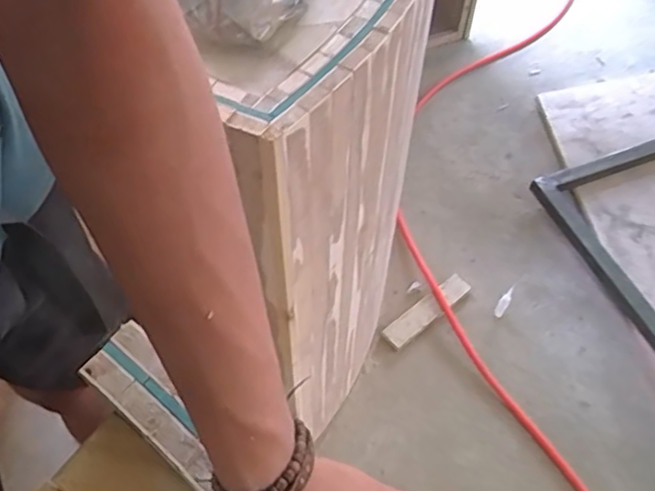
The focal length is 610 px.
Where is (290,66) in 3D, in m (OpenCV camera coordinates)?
(-0.035, -0.170, 0.575)

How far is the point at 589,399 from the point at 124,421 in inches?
43.81

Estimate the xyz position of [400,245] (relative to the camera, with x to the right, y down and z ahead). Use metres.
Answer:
(0.180, 0.001, 1.491)

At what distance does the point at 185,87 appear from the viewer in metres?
0.222

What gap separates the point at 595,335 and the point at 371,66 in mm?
1019

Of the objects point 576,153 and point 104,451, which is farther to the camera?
point 576,153

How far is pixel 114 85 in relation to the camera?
209 mm

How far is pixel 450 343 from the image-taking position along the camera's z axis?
4.404 feet

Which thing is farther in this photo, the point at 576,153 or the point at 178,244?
the point at 576,153

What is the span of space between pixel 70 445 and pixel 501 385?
905 mm

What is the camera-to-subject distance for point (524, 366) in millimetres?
1293

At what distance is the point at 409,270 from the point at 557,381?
0.408m

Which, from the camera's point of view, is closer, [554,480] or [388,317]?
[554,480]

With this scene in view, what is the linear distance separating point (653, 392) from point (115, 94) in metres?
1.317

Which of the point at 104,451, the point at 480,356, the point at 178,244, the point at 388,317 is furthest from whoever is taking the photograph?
the point at 388,317

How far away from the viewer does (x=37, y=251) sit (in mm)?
484

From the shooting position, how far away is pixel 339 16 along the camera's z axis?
64.3 cm

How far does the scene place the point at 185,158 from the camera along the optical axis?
0.222 meters

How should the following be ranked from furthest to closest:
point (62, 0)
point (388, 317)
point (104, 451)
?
point (388, 317)
point (104, 451)
point (62, 0)

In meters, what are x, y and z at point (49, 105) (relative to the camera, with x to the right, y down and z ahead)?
(-0.102, -0.051, 0.222)

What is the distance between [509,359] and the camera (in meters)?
1.310

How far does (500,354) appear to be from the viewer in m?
1.320

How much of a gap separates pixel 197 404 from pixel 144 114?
12.5cm
